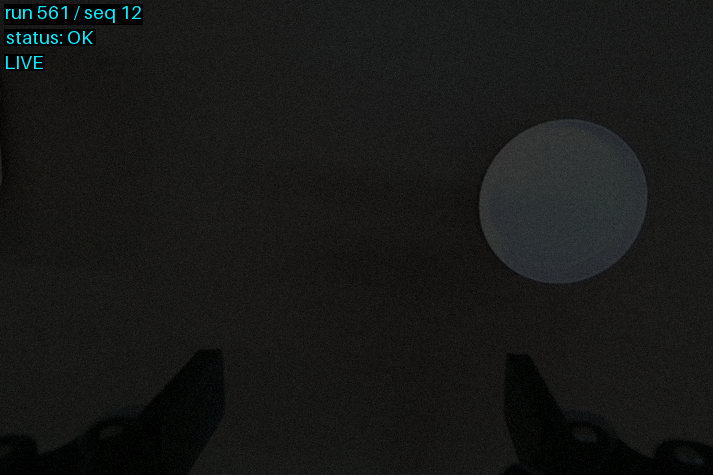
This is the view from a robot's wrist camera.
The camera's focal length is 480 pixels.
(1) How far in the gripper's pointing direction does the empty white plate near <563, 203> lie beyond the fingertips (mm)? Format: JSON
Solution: {"answer_mm": 380}
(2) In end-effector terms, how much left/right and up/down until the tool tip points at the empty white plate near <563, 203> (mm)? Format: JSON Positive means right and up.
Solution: {"right_mm": 198, "up_mm": 2}
